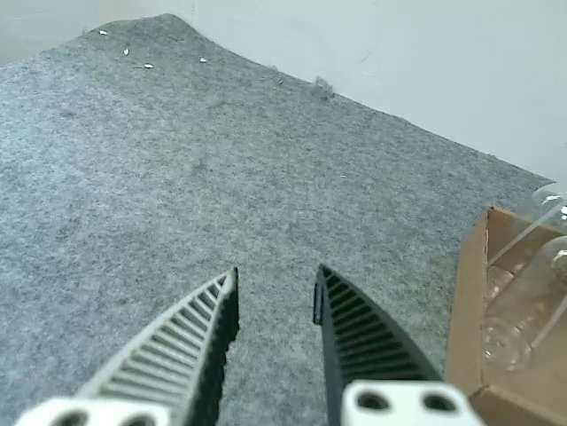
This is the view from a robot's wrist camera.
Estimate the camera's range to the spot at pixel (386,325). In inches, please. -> about 3.9 in
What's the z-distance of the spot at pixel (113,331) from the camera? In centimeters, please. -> about 25.6 cm
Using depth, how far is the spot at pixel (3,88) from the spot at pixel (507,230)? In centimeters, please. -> about 51.2 cm
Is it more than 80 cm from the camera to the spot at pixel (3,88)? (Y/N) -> N
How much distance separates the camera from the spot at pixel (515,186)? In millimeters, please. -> about 474 mm
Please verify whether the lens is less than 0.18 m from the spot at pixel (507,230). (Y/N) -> N
